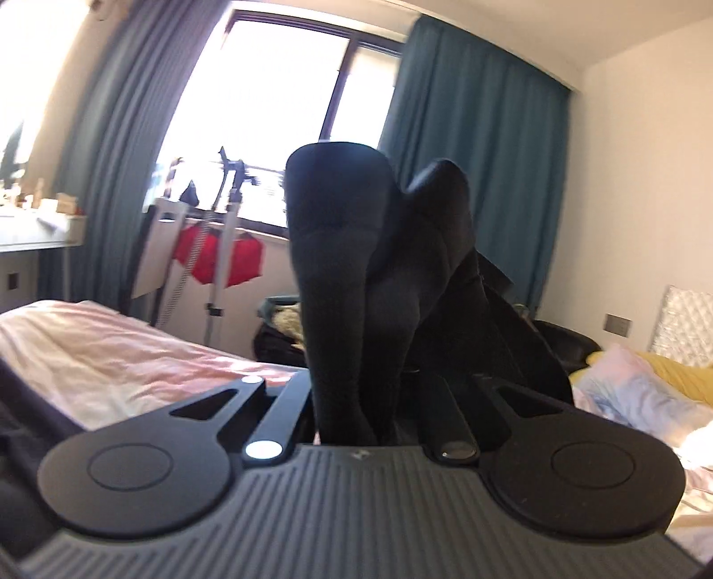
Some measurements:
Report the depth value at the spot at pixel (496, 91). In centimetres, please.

approx. 180 cm

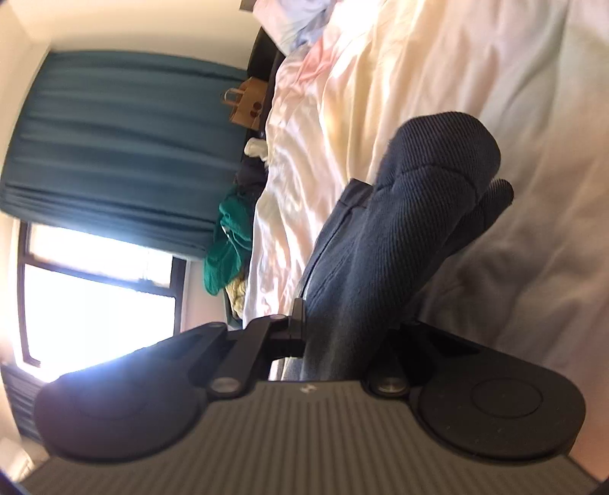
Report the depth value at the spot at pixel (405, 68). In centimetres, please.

approx. 24 cm

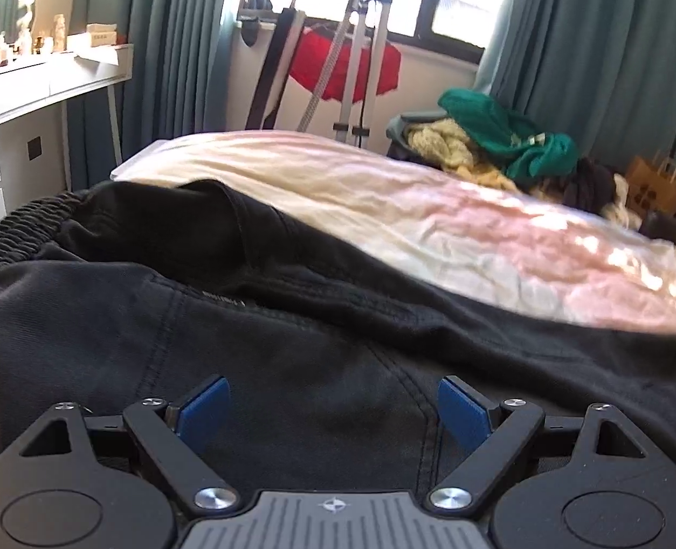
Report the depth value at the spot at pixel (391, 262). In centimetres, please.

approx. 43 cm

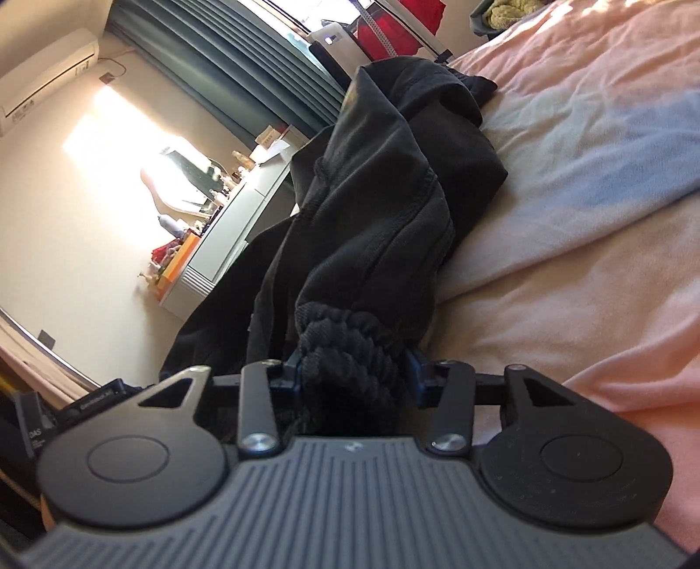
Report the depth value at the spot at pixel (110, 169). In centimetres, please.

approx. 134 cm

